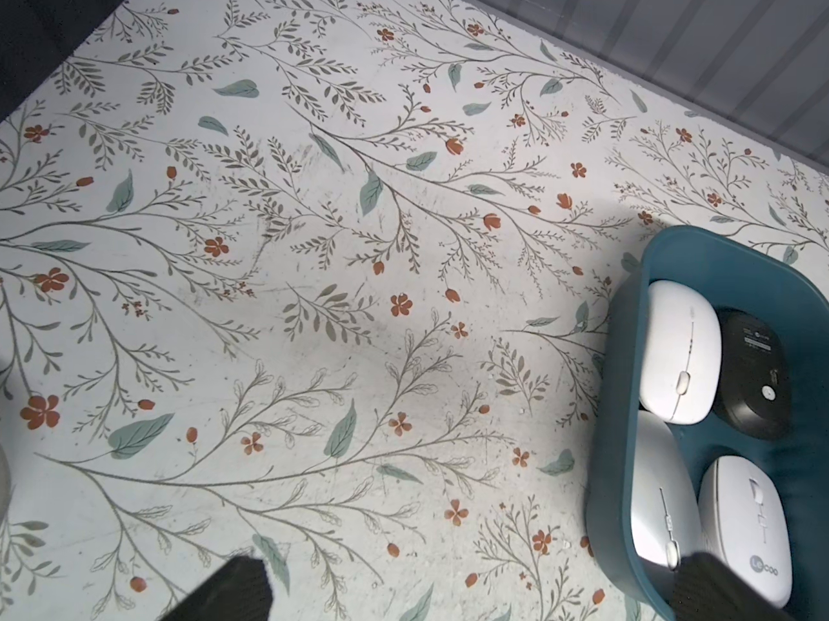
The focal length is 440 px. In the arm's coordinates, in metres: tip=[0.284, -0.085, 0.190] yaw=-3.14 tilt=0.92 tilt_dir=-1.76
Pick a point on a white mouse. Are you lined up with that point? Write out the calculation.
White mouse: at (679, 376)
Going straight down, the gripper lands at: (390, 553)
Offset right in the picture ≈ 0.195 m
Offset up in the picture ≈ 0.107 m
Picture right, in the arm's axes = (cos(yaw), sin(yaw)) = (cos(-3.14), sin(-3.14)) = (-1.000, -0.002)
Picture up, in the arm's axes = (-sin(yaw), cos(yaw)) = (0.002, -1.000)
Move = offset right * picture right + offset up * picture up = 0.195 * (-1.000, -0.002) + 0.107 * (0.002, -1.000) = (-0.195, -0.107) m
New position = tip + move = (0.284, -0.085) + (-0.195, -0.107) = (0.089, -0.192) m
Length of the move = sqrt((-0.195)^2 + (-0.107)^2) = 0.222 m
Lined up (within 0.02 m)? 0.222 >= 0.02, so no
